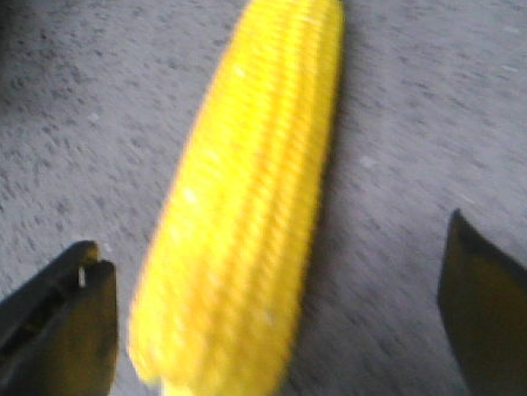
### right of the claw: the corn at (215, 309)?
no

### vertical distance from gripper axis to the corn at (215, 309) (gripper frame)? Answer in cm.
down 4.1 cm

